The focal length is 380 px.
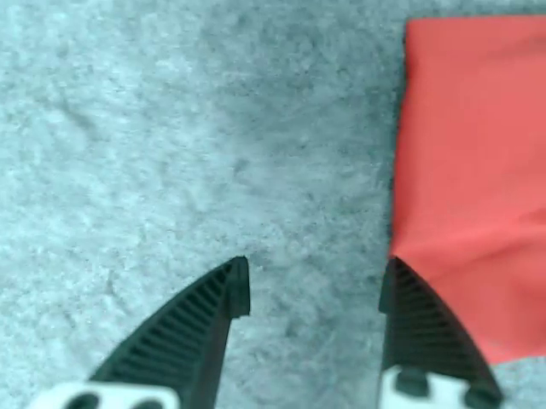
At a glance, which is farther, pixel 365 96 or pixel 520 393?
pixel 520 393

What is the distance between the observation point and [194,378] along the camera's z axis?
0.08m

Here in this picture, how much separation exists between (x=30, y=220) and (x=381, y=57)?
6.50 inches

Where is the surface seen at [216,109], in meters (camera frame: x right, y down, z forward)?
(-0.023, -0.040, 0.158)

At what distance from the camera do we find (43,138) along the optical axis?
0.16 metres

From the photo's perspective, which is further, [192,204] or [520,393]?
[520,393]

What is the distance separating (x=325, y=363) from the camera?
0.20 meters

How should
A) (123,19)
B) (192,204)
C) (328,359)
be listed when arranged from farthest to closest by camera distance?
(328,359) → (192,204) → (123,19)

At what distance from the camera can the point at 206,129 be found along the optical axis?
0.16m

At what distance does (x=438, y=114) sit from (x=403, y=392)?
4.23 inches

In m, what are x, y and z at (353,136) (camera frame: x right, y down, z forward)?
(0.034, -0.029, 0.163)

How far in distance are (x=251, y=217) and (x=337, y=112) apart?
0.194 ft

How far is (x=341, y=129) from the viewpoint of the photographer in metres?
0.16

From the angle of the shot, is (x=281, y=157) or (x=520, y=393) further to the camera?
(x=520, y=393)

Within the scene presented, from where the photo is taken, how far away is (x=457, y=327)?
0.09 metres

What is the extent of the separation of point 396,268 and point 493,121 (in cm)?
7.2

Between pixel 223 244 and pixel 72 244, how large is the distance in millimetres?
69

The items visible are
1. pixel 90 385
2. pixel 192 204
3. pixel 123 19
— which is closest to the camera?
pixel 90 385

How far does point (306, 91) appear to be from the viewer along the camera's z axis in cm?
15.7

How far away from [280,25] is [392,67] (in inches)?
1.88

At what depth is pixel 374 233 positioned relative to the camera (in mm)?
178

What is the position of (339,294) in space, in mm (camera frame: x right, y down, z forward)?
(32, 43, 187)

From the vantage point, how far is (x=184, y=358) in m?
0.09
